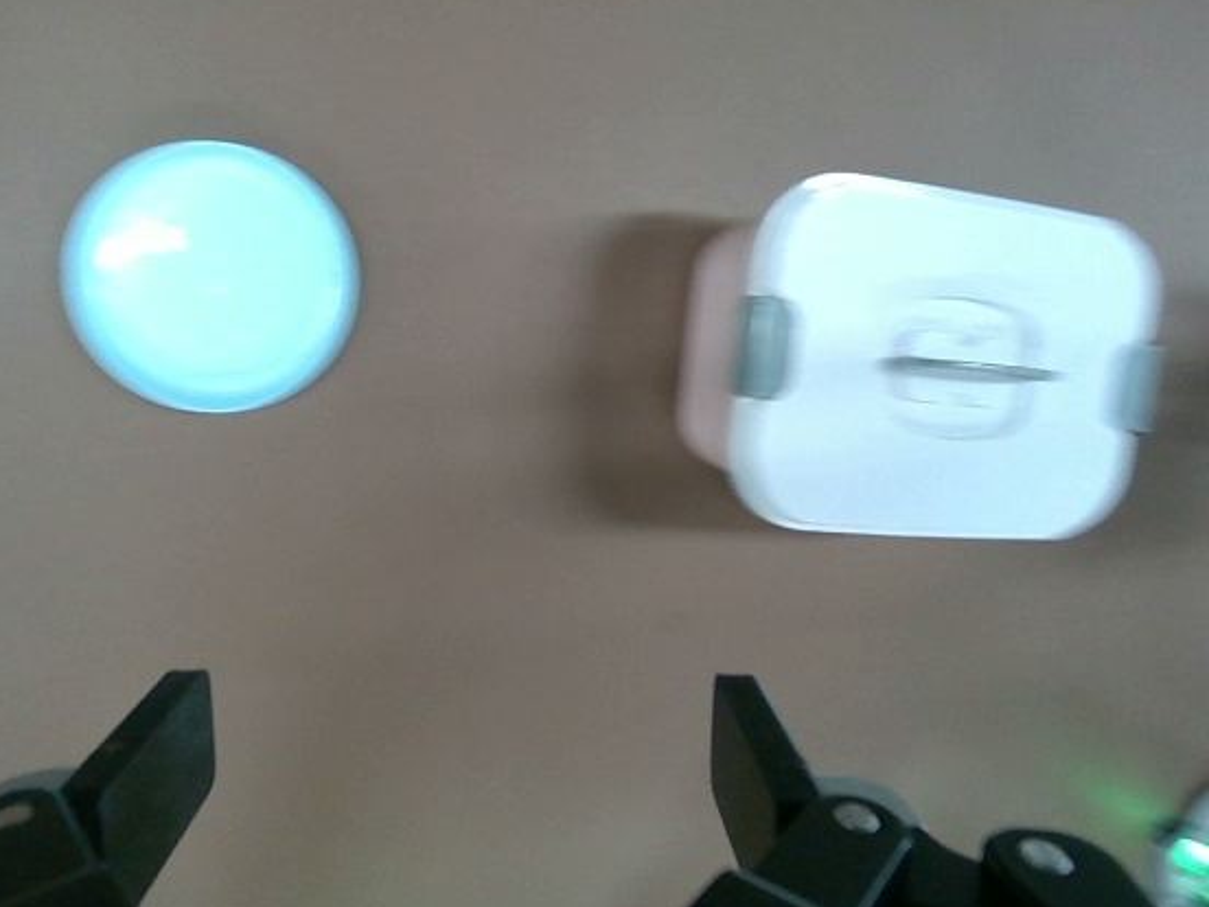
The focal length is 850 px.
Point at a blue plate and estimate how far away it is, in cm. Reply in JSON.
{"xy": [209, 279], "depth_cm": 59.6}
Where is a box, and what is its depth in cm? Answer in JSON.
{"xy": [936, 360], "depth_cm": 57.8}
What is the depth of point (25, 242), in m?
0.57
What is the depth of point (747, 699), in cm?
13.7
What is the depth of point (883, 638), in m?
0.79
